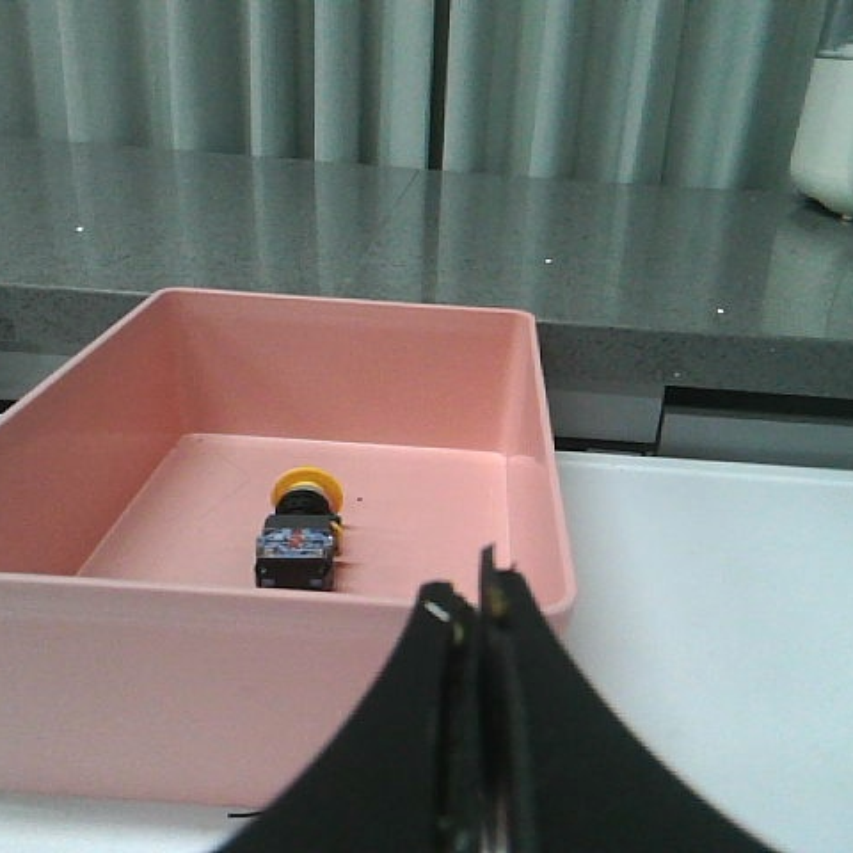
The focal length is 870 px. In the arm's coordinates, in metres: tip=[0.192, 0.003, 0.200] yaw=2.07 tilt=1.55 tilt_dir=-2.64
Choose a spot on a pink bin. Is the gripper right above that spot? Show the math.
Pink bin: at (2, 640)
Going straight down, the gripper lands: below the image
Offset right in the image ≈ -0.149 m
Offset up in the image ≈ 0.140 m
Image right, in the arm's axes = (cos(yaw), sin(yaw)) = (cos(2.07), sin(2.07)) = (-0.479, 0.878)
Image up, in the arm's axes = (-sin(yaw), cos(yaw)) = (-0.878, -0.479)
Move = offset right · image right + offset up · image up = -0.149 · (-0.479, 0.878) + 0.140 · (-0.878, -0.479) = (-0.052, -0.198) m
Target = tip + move = (0.192, 0.003) + (-0.052, -0.198) = (0.140, -0.195) m
Distance to move = √((-0.052)² + (-0.198)²) = 0.205 m
Lined up (within 0.02 m)? 0.205 ≥ 0.02, so no
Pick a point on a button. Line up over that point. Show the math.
Button: at (299, 528)
Going straight down, the gripper lands: below the image
Offset right in the image ≈ -0.081 m
Offset up in the image ≈ 0.288 m
Image right, in the arm's axes = (cos(yaw), sin(yaw)) = (cos(2.07), sin(2.07)) = (-0.479, 0.878)
Image up, in the arm's axes = (-sin(yaw), cos(yaw)) = (-0.878, -0.479)
Move = offset right · image right + offset up · image up = -0.081 · (-0.479, 0.878) + 0.288 · (-0.878, -0.479) = (-0.214, -0.209) m
Target = tip + move = (0.192, 0.003) + (-0.214, -0.209) = (-0.022, -0.206) m
Distance to move = √((-0.214)² + (-0.209)²) = 0.299 m
Already lined up (within 0.02 m)? 0.299 ≥ 0.02, so no
